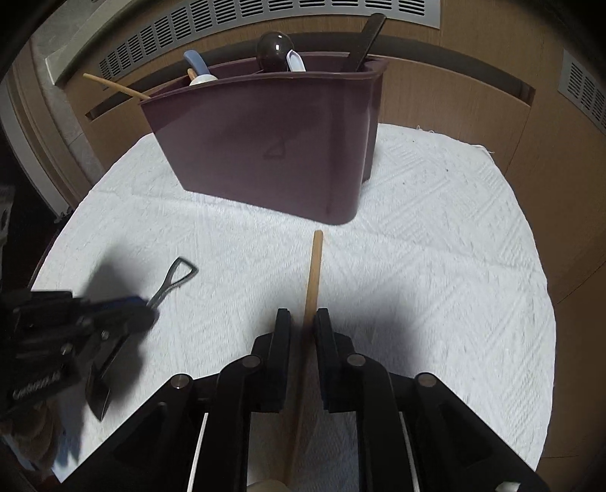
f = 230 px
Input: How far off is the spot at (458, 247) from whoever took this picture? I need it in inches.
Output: 5.6 inches
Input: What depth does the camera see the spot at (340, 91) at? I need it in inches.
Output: 3.4 inches
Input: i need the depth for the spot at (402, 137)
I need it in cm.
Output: 23.1 centimetres
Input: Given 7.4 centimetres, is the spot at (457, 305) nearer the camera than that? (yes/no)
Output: no
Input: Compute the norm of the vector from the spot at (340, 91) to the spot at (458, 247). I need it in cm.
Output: 13.2 centimetres
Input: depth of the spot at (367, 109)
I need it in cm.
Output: 9.8 centimetres
